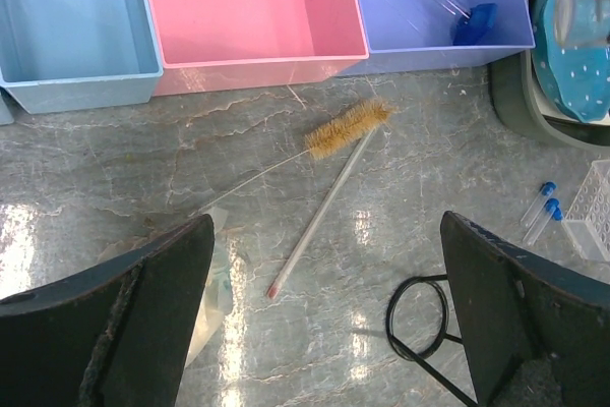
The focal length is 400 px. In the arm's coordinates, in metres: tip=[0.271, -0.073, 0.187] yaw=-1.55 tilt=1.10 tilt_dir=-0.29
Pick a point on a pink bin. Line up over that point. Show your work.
Pink bin: pixel (256, 8)
Going straight down, the gripper lands at: (209, 226)
Offset right in the image: about 0.029 m
Offset up in the image: about 0.179 m
Image right, in the arm's axes = (cos(yaw), sin(yaw)) = (cos(-1.55), sin(-1.55)) = (0.021, -1.000)
Image up, in the arm's axes = (-sin(yaw), cos(yaw)) = (1.000, 0.021)
Move = offset right * image right + offset up * image up = 0.029 * (0.021, -1.000) + 0.179 * (1.000, 0.021) = (0.180, -0.025) m
New position = tip + move = (0.271, -0.073) + (0.180, -0.025) = (0.451, -0.098) m
Length of the move = sqrt(0.180^2 + (-0.025)^2) = 0.182 m
Lined up before moving (within 0.02 m)? 0.182 >= 0.02, so no
